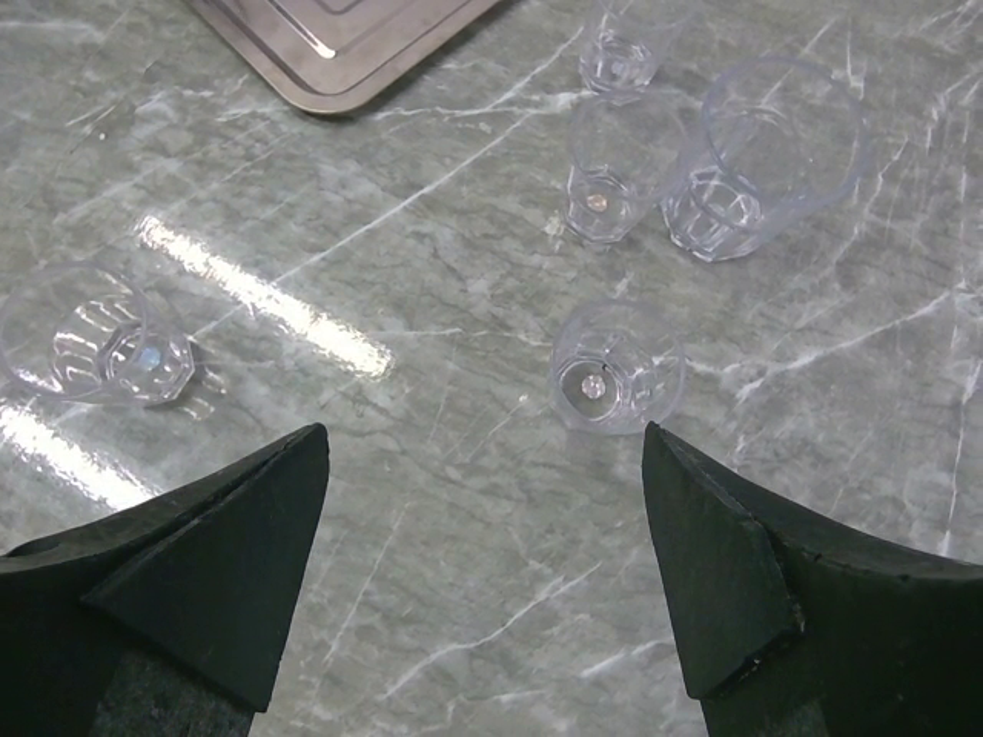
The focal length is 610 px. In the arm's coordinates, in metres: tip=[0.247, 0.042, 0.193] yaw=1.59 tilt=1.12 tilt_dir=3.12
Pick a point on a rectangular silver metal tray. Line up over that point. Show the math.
Rectangular silver metal tray: pixel (329, 54)
Where the gripper would land: (472, 482)
Offset right in the image ≈ -0.095 m
Offset up in the image ≈ 0.267 m
Image right, in the arm's axes = (cos(yaw), sin(yaw)) = (cos(1.59), sin(1.59)) = (-0.019, 1.000)
Image up, in the arm's axes = (-sin(yaw), cos(yaw)) = (-1.000, -0.019)
Move = offset right * image right + offset up * image up = -0.095 * (-0.019, 1.000) + 0.267 * (-1.000, -0.019) = (-0.265, -0.100) m
New position = tip + move = (0.247, 0.042) + (-0.265, -0.100) = (-0.018, -0.058) m
Length of the move = sqrt((-0.265)^2 + (-0.100)^2) = 0.283 m
Lined up already (within 0.02 m)? 0.283 >= 0.02, so no
